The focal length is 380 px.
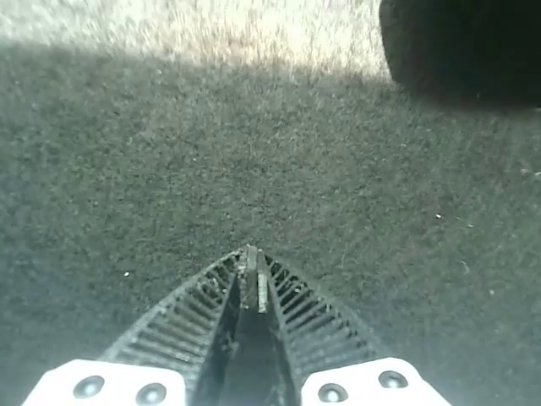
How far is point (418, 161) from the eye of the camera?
151 millimetres

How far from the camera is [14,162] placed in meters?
0.15

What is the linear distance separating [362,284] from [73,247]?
10.9 cm

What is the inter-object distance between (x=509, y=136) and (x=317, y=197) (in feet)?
0.26

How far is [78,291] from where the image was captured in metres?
0.14

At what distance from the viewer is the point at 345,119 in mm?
151

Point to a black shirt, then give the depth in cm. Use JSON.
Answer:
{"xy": [461, 46], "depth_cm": 15.5}

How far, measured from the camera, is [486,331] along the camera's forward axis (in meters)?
0.14

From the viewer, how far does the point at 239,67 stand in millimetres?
152

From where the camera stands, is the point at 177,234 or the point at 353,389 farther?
the point at 177,234

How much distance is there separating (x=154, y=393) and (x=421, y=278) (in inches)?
4.25

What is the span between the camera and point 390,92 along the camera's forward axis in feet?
0.50

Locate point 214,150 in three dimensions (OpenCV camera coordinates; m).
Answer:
(-0.021, -0.018, 0.149)

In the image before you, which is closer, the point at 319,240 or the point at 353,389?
the point at 353,389

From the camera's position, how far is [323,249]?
5.75 inches

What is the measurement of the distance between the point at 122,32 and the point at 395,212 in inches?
5.06

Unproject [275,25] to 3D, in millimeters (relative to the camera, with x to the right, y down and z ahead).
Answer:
(3, -69, 154)
